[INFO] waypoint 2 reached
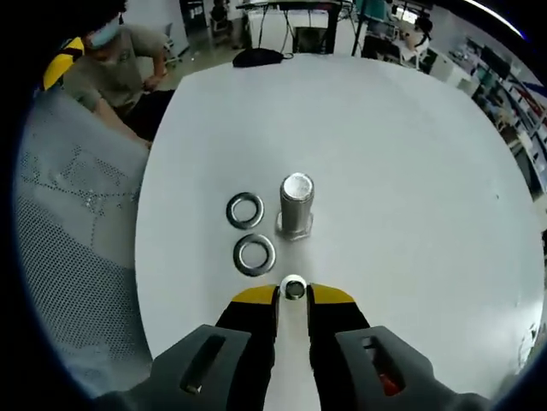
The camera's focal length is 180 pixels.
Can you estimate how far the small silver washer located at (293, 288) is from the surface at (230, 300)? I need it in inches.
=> 2.1 inches
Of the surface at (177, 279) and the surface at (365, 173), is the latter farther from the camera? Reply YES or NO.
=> YES
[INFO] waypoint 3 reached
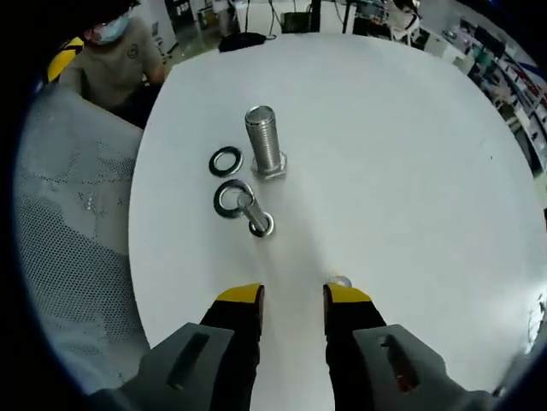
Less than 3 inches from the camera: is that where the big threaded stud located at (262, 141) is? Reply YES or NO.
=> NO
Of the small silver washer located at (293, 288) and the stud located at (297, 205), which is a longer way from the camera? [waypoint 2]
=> the small silver washer
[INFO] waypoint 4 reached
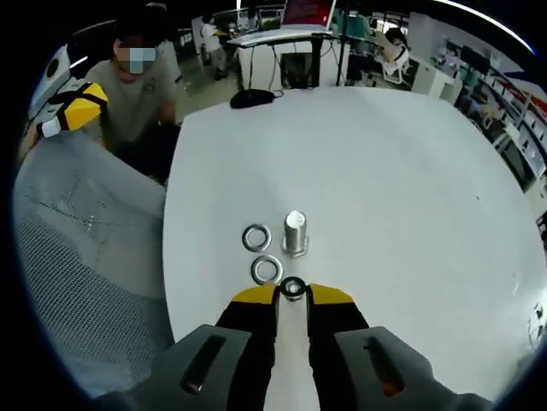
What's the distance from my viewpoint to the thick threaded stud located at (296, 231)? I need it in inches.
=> 5.9 inches
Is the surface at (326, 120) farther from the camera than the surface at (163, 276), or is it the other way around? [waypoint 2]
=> the surface at (326, 120)
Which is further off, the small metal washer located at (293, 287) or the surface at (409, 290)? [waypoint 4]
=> the surface at (409, 290)
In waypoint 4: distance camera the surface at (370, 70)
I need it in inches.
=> 61.0 inches
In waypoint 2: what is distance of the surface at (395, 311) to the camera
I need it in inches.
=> 4.7 inches
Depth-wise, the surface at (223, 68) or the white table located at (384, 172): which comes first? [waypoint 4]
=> the white table located at (384, 172)
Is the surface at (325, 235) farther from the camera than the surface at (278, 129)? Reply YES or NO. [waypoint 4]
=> NO
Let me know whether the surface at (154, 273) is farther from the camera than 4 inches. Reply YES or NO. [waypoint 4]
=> YES
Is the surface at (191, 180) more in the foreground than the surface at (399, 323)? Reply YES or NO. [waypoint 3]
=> NO
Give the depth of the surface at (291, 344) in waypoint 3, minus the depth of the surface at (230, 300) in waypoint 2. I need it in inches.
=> -0.8 inches
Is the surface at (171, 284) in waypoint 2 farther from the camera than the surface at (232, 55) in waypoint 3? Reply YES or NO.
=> NO
